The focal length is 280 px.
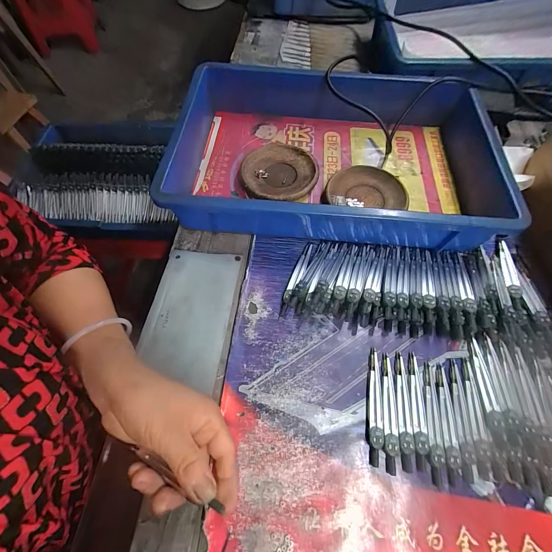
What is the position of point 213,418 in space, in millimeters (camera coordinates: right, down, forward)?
(-54, 124, 243)

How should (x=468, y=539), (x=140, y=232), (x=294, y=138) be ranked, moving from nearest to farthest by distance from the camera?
(x=468, y=539) → (x=294, y=138) → (x=140, y=232)

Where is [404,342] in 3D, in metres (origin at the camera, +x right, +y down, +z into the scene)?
(0.151, 0.079, 0.327)

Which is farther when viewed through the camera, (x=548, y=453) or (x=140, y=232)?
(x=140, y=232)

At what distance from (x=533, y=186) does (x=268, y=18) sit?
0.654 m

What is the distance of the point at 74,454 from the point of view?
22.6 cm

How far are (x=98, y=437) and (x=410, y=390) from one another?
31.9 centimetres

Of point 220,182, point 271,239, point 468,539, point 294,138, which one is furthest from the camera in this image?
point 294,138

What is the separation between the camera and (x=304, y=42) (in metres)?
0.628

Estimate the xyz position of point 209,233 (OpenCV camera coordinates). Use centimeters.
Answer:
(-9.4, -6.0, 39.1)

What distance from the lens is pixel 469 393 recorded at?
0.972ft

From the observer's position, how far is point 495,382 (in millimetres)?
299

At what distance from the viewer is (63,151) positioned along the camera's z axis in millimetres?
587

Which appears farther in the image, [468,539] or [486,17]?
[486,17]

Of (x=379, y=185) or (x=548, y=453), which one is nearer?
(x=548, y=453)

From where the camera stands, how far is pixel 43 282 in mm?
284

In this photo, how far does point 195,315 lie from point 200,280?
0.043 metres

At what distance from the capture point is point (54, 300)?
0.924 ft

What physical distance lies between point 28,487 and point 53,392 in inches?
2.36

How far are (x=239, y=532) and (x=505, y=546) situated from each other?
0.771 feet

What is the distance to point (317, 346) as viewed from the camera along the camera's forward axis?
32.4cm

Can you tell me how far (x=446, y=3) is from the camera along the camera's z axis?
1.903ft

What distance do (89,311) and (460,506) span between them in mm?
408
